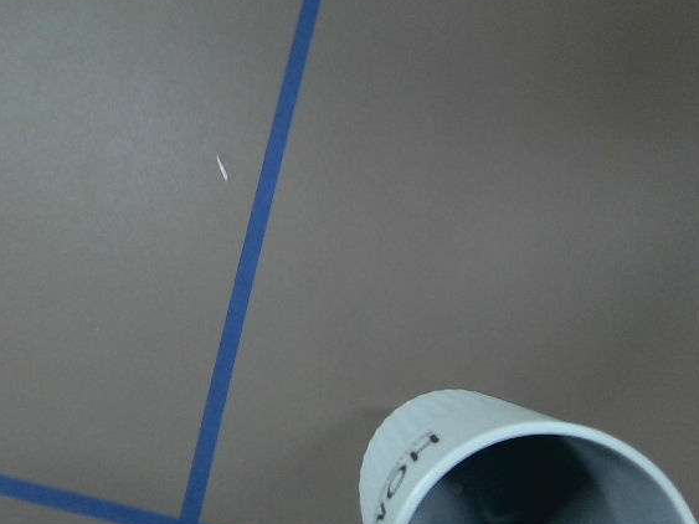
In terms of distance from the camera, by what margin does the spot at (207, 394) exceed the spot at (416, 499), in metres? The depth offset of the spot at (207, 394) relative to the spot at (416, 499) is 0.135 m.
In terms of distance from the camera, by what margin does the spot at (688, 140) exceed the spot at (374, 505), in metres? The depth offset of the spot at (688, 140) relative to the spot at (374, 505) is 0.113 m.
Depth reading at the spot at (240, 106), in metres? The picture puts the spot at (240, 106) at a depth of 0.312 m.
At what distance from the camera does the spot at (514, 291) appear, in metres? Seen from the camera, the spot at (514, 291) lies at a depth of 0.291 m.
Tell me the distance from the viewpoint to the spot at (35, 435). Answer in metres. The spot at (35, 435) is at a depth of 0.300 m.
